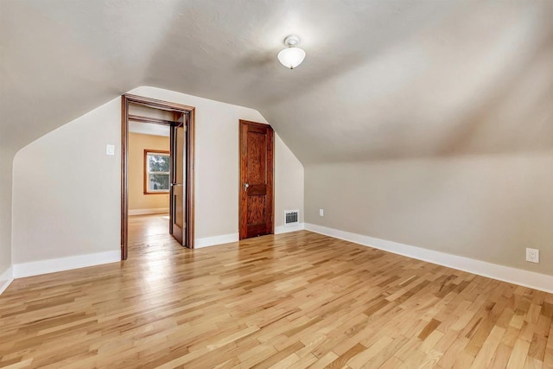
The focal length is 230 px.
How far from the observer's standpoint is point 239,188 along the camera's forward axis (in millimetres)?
3855

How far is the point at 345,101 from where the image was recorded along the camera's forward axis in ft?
9.19

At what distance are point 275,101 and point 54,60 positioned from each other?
2.39 m

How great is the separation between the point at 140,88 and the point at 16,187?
165cm

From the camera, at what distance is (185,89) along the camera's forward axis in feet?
10.1

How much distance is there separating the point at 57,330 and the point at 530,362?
2951 millimetres

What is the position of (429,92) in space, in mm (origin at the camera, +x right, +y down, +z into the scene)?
(1479, -883, 2234)

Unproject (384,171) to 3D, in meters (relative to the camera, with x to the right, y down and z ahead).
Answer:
(1.61, -0.19, 3.47)

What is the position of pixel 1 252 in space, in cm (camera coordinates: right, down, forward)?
(-249, 62, 210)

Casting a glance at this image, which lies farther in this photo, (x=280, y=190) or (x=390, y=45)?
(x=280, y=190)

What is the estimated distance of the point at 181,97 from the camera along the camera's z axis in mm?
3262

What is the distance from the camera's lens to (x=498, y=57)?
5.81 ft

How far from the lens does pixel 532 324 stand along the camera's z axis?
1679 mm

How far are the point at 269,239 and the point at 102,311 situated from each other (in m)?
2.45

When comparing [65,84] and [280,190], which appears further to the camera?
[280,190]

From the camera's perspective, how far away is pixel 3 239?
83.9 inches

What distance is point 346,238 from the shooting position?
13.1ft

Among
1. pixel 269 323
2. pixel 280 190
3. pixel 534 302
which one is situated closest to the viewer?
pixel 269 323

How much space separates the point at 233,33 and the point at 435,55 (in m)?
1.67

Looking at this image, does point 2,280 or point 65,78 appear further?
point 2,280

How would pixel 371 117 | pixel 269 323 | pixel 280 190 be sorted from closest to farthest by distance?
pixel 269 323 < pixel 371 117 < pixel 280 190

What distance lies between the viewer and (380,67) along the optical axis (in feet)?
7.25

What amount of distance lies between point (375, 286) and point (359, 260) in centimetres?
73
